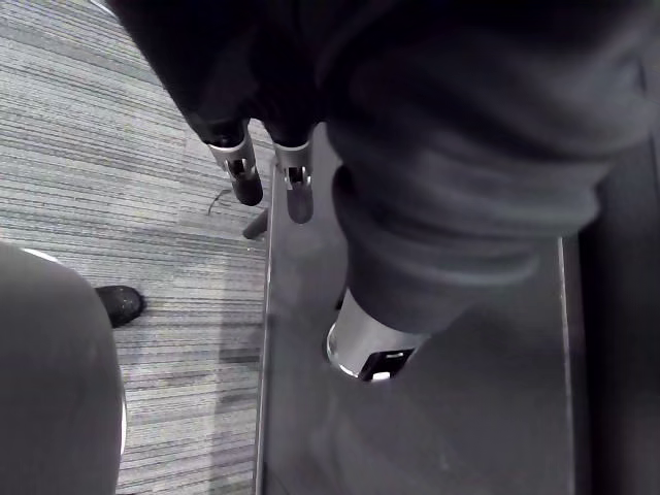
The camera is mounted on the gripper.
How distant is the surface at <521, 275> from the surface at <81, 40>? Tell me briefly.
Taking depth into account, the surface at <81, 40> and the surface at <521, 275> are 82.2 centimetres apart.

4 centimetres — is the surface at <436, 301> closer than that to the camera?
nope

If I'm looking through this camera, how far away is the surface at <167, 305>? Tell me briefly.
The camera is separated from the surface at <167, 305> by 56.5 centimetres.

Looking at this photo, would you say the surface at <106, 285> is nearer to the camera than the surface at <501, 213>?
nope

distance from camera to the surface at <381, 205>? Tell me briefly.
Seen from the camera, the surface at <381, 205> lies at a depth of 7.0 centimetres.

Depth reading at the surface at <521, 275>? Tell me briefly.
From the viewpoint of this photo, the surface at <521, 275> is 7.5 centimetres away.

